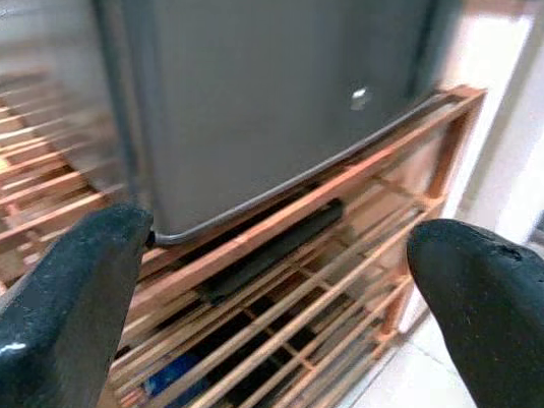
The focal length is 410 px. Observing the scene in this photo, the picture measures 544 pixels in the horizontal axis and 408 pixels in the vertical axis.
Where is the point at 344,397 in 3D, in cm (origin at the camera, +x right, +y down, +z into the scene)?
(14.9, 40.2, 88.5)

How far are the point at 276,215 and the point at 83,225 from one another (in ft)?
0.90

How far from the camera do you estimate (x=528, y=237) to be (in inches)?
46.08

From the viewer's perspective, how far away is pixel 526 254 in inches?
3.00

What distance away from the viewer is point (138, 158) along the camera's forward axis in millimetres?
253

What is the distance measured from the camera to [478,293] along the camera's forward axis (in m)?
0.08

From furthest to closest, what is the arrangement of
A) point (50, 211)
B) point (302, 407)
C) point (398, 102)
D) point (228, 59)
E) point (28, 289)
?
point (302, 407) > point (398, 102) > point (50, 211) > point (228, 59) > point (28, 289)

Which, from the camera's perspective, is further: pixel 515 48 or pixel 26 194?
pixel 515 48

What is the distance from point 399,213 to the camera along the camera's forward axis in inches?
25.97

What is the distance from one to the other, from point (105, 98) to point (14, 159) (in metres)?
0.20

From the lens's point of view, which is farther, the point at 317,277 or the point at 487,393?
the point at 317,277

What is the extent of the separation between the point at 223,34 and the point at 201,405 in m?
0.34

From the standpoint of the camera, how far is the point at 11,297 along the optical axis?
6.0 cm

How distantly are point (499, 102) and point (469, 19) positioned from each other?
0.12 m

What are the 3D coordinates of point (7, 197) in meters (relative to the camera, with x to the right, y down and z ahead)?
(-0.221, -0.005, 0.335)

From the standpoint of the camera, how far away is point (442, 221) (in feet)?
0.31

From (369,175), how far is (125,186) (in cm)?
25.7

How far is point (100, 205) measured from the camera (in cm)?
34.5

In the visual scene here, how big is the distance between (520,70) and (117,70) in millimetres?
571

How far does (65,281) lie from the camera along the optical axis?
63 millimetres

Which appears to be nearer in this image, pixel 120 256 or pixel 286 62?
pixel 120 256

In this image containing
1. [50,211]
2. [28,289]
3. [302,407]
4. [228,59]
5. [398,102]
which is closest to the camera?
[28,289]

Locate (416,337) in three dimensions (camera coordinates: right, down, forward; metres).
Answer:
(0.334, 0.308, 0.990)
